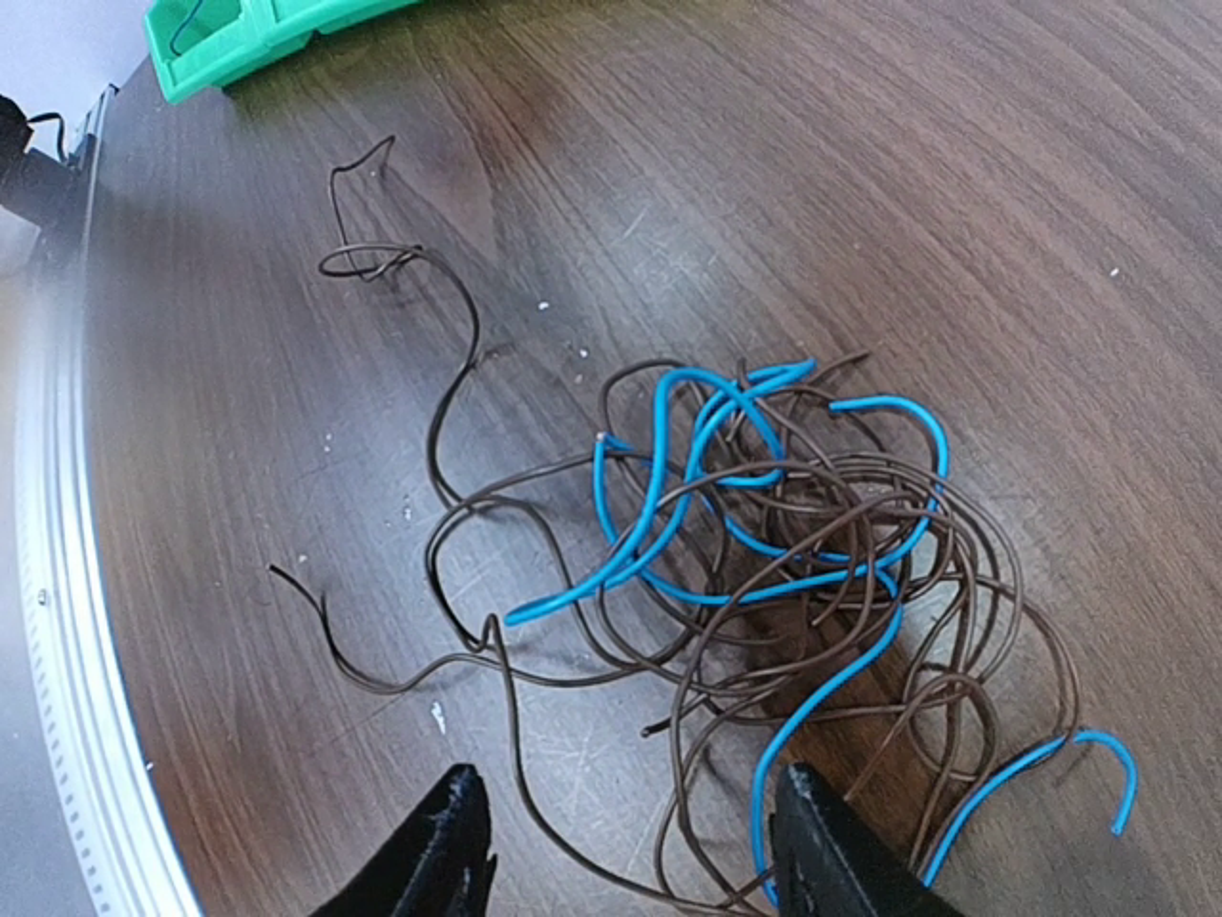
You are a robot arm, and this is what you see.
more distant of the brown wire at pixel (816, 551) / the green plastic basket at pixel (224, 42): the green plastic basket
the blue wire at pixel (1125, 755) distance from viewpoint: 106 millimetres
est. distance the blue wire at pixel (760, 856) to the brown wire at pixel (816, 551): 76 millimetres
